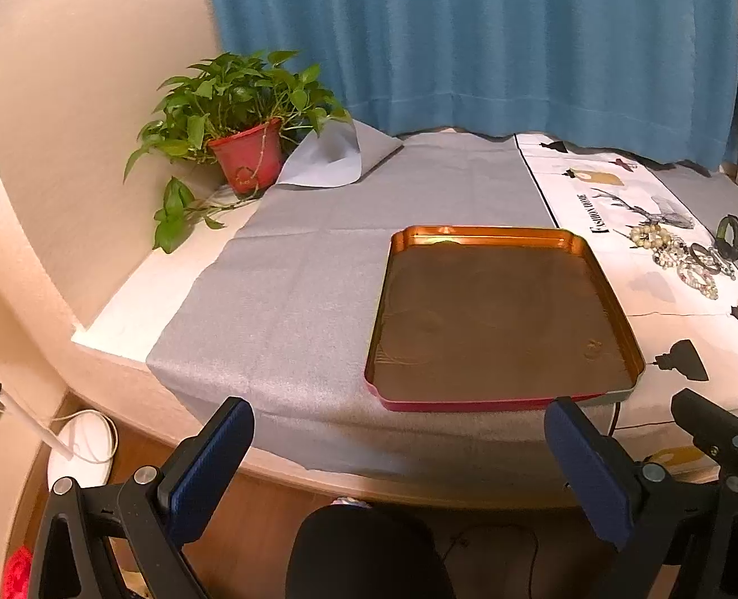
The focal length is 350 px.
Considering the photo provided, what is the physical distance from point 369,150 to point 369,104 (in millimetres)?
180

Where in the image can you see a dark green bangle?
(732, 236)

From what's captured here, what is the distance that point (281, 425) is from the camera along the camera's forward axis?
0.336 m

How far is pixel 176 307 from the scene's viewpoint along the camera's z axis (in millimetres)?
432

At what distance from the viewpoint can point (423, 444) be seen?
0.959 ft

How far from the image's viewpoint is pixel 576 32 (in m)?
0.441

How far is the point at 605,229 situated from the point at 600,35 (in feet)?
1.461

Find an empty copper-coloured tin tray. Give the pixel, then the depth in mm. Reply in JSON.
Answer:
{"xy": [620, 332], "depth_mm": 272}

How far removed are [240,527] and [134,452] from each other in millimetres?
439

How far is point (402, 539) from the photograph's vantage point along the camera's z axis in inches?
8.39

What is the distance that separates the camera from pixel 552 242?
0.397m

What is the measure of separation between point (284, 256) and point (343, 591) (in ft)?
1.321

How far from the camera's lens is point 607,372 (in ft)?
0.825

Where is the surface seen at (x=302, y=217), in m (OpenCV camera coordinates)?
(-0.109, -0.132, 0.544)

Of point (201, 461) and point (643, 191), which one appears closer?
point (201, 461)

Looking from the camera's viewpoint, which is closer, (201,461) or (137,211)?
(201,461)

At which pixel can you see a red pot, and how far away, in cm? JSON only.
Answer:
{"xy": [245, 155], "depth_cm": 57.5}

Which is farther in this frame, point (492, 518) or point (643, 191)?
point (492, 518)

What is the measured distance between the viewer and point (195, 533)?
2.58 inches

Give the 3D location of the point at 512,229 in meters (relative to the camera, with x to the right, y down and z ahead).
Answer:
(0.182, -0.090, 0.411)

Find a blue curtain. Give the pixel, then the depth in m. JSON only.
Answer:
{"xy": [474, 17], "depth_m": 0.514}
